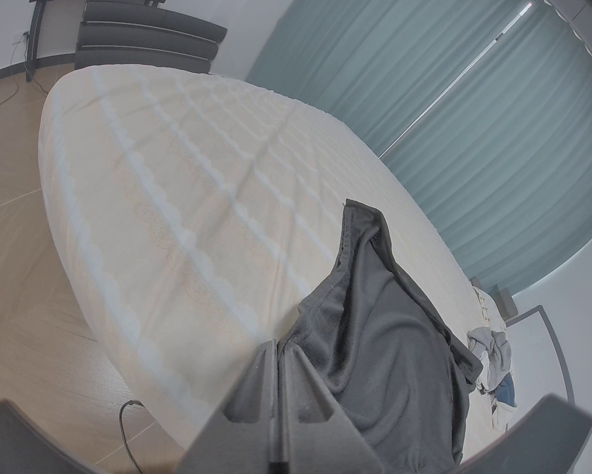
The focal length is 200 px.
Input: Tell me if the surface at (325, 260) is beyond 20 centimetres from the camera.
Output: Yep.
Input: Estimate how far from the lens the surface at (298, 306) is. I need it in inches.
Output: 7.3
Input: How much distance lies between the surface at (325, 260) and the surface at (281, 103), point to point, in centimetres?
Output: 58.2
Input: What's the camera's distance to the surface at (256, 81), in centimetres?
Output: 175.3
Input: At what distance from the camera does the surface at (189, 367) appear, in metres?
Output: 0.105
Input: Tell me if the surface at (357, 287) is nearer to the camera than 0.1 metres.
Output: Nope.
